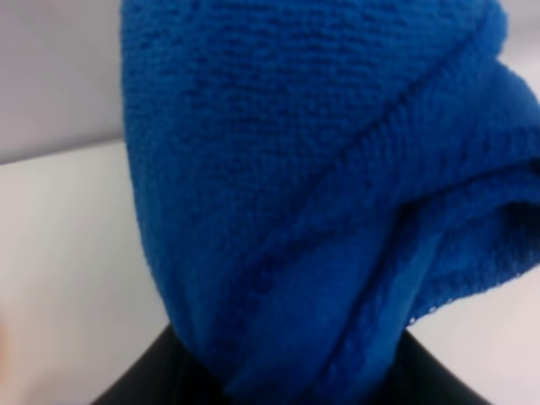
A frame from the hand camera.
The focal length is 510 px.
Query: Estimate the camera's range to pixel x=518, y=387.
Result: 27.9 centimetres
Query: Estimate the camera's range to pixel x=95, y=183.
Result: 34.4 centimetres
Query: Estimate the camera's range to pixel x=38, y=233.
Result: 34.4 centimetres
